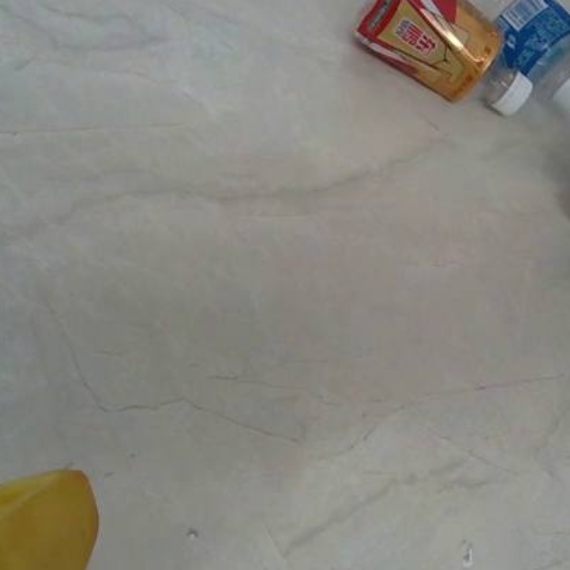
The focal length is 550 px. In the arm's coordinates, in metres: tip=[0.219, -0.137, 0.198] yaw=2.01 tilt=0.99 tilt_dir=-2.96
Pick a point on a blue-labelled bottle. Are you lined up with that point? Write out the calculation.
Blue-labelled bottle: pixel (535, 38)
Spot straight below the gripper: (216, 552)
Gap right in the image ≈ 0.177 m
Gap up in the image ≈ 0.337 m
Image right, in the arm's axes = (cos(yaw), sin(yaw)) = (cos(2.01), sin(2.01)) = (-0.425, 0.905)
Image up, in the arm's axes = (-sin(yaw), cos(yaw)) = (-0.905, -0.425)
Move = gap right * image right + gap up * image up = 0.177 * (-0.425, 0.905) + 0.337 * (-0.905, -0.425) = (-0.380, 0.017) m
Target = tip + move = (0.219, -0.137) + (-0.380, 0.017) = (-0.161, -0.120) m
Length of the move = sqrt((-0.380)^2 + 0.017^2) = 0.380 m
Lined up (within 0.02 m)? 0.380 >= 0.02, so no
